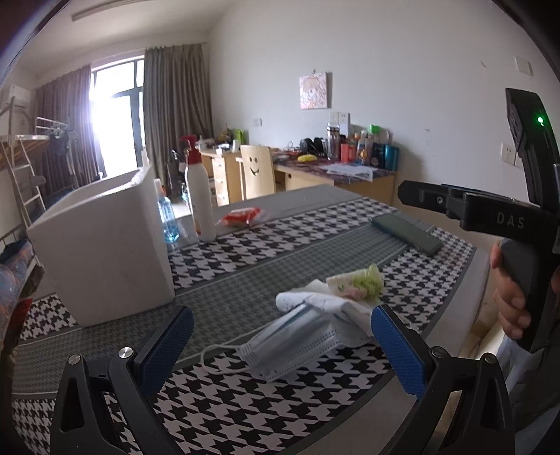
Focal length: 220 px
Q: depth of the foam box @ 105,242
A: Around 17.6 cm.
Q: Please estimate how far the foam box @ 105,242 lies from the mask @ 293,342.
A: Close to 21.7 cm.
Q: What's the range from the camera to the mask @ 293,342?
A: The depth is 16.4 cm.
Q: is the spot at 184,75 nearer to camera compared to the spot at 378,373
Write 1 for yes and 0 for no.
A: 0
Q: What's the distance to the spot at 128,320 from the camera position?
A: Estimated at 22.1 cm.
Q: Tell me the distance from the camera to the spot at 216,238.
A: I'd say 41.0 cm.
Q: What distance is the spot at 272,127 from the camera at?
A: I'd estimate 194.3 cm.
